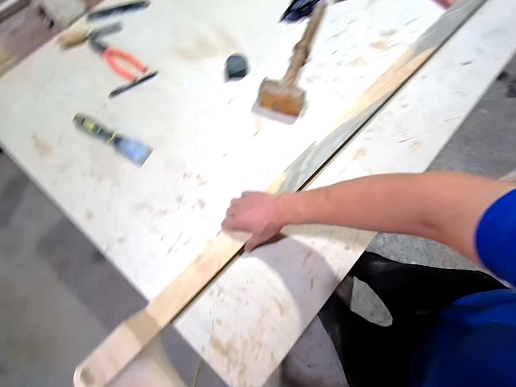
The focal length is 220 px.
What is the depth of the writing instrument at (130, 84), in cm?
59.2
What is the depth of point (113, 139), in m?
0.532
